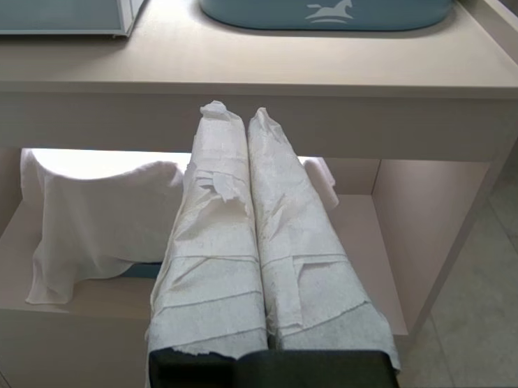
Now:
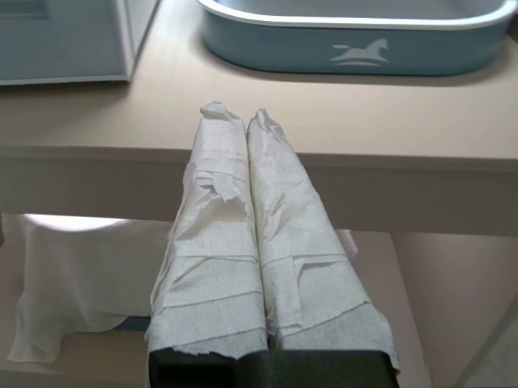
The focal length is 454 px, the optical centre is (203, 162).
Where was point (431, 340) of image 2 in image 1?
[404, 280]
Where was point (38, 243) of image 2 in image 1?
[55, 192]
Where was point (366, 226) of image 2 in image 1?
[338, 151]
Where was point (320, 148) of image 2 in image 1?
[294, 82]
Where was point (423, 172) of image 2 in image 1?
[377, 101]
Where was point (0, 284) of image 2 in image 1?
[17, 240]
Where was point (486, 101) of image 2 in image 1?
[432, 48]
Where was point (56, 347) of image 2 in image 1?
[69, 290]
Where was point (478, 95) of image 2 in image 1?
[426, 44]
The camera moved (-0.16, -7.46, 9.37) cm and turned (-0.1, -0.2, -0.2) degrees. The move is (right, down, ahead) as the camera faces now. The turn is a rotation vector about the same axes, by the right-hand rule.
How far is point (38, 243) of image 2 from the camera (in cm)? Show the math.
Same point in image 1: (55, 192)
Lens distortion: small
Without the rotation = (55, 192) rotated by (0.1, 0.2, 0.2) degrees = (57, 191)
Parallax in y = 191 - 243 = -52 px
Pixels from centre = 191 - 162 = 29 px
Depth = (focal length * move down - pixels from centre * move ahead) / parallax = (454 * (-7.46) - 29 * 9.37) / (-52) = (-3386.84 - 271.73) / (-52) = -3658.57 / (-52) = 70.4 cm
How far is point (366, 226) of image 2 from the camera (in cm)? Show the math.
Same point in image 1: (338, 151)
Lens distortion: small
Without the rotation = (338, 151) rotated by (0.1, 0.2, 0.2) degrees = (340, 151)
Parallax in y = 151 - 226 = -75 px
Pixels from centre = 151 - 162 = -11 px
Depth = (focal length * move down - pixels from centre * move ahead) / parallax = (454 * (-7.46) - (-11) * 9.37) / (-75) = (-3386.84 - (-103.07)) / (-75) = -3283.77 / (-75) = 43.8 cm
